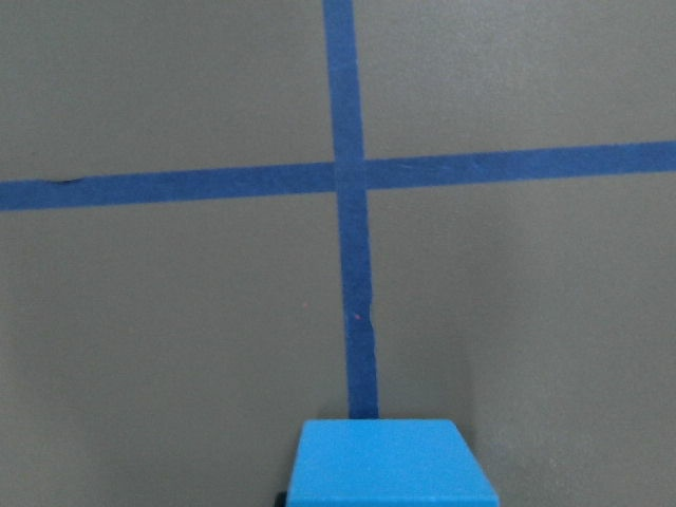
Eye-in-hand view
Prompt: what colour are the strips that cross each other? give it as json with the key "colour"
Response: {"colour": "blue"}

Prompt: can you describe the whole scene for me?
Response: it's a plain grey surface with two strips of blue tape crossing each other in the upper half. at the bottom edge there's a bright blue, flat-topped thing covering the lower end of the vertical strip. nothing else is really lying around.

Prompt: Give me the depth of the spot at pixel <160, 198>. (Unit: millimeters) Answer in JSON.
Response: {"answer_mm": 165}

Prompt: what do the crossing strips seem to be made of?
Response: they look like strips of masking or painter's tape.

Prompt: Tell me if the tape crossing at <346, 173> is beyond 300 mm from the camera. Answer in JSON.
Response: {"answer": false}

Prompt: Say the depth of the spot at pixel <567, 37>. (Unit: millimeters) Answer in JSON.
Response: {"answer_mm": 162}

